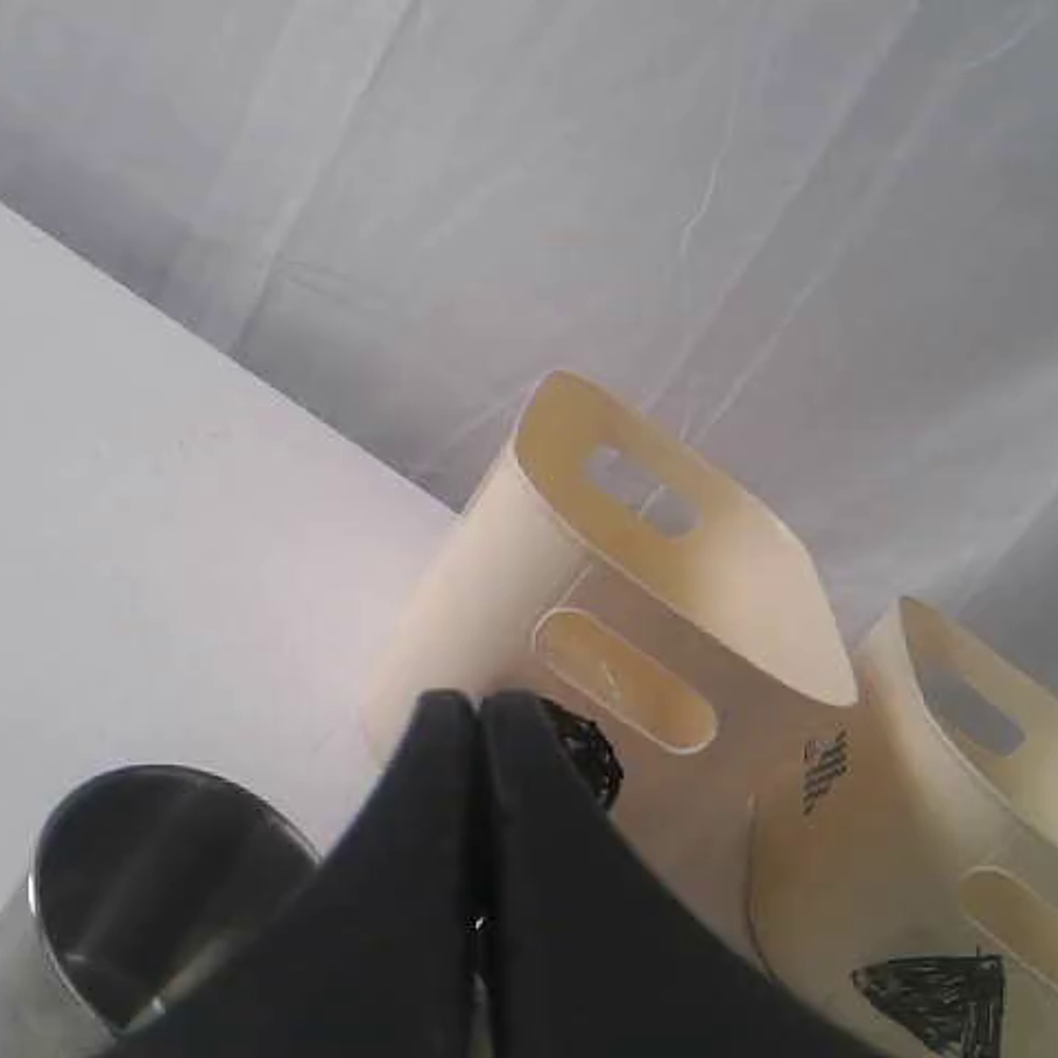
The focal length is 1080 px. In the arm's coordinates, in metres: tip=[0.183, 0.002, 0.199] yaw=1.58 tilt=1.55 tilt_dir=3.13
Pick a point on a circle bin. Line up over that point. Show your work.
Circle bin: pixel (962, 891)
Spot straight below the gripper: below the picture
Offset right in the picture ≈ 0.322 m
Offset up in the picture ≈ 0.263 m
Picture right, in the arm's axes = (cos(yaw), sin(yaw)) = (cos(1.58), sin(1.58)) = (-0.009, 1.000)
Picture up, in the arm's axes = (-sin(yaw), cos(yaw)) = (-1.000, -0.009)
Move = offset right × picture right + offset up × picture up = 0.322 × (-0.009, 1.000) + 0.263 × (-1.000, -0.009) = (-0.266, 0.320) m
New position = tip + move = (0.183, 0.002) + (-0.266, 0.320) = (-0.083, 0.322) m
Distance to move = √((-0.266)² + 0.320²) = 0.416 m
Already lined up (within 0.02 m)? 0.416 ≥ 0.02, so no
